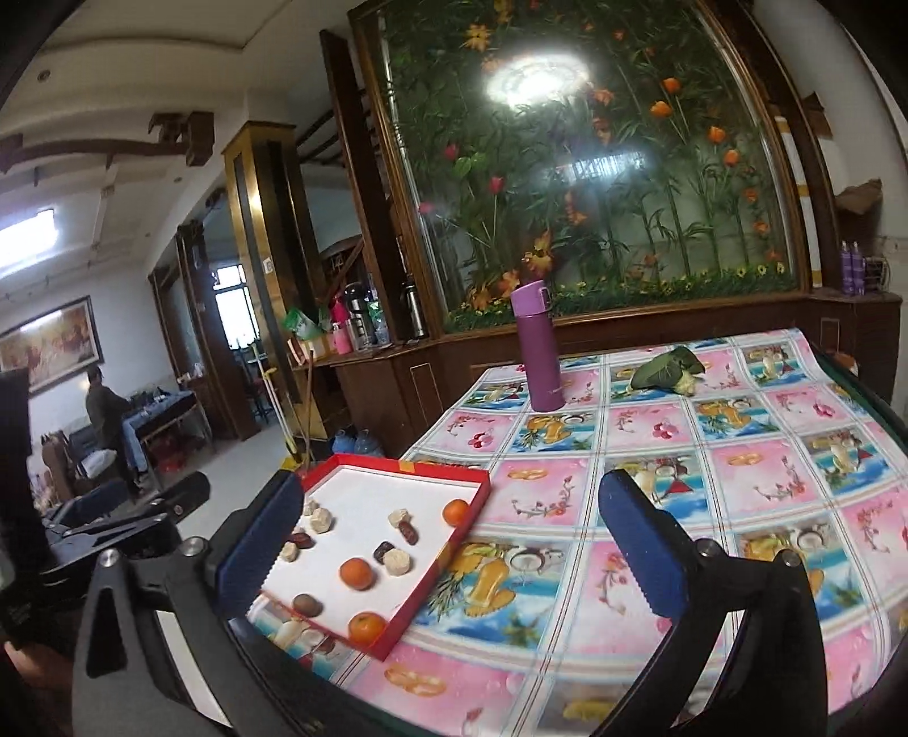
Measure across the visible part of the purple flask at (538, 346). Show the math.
Actual size ~ 6.2 cm
Edge pixels: (521, 350), (556, 343)
Apparent size = sqrt((556 - 521)**2 + (350 - 343)**2) = 36 px
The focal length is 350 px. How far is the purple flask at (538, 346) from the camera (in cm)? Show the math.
Depth = focal length * actual size / apparent size = 350 * 6.2 / 36 = 60.3 cm
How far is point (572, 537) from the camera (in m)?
0.310
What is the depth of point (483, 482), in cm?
39.8
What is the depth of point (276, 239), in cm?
200.9
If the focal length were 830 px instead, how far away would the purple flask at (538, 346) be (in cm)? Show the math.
Depth = focal length * actual size / apparent size = 830 * 6.2 / 36 = 142.9 cm
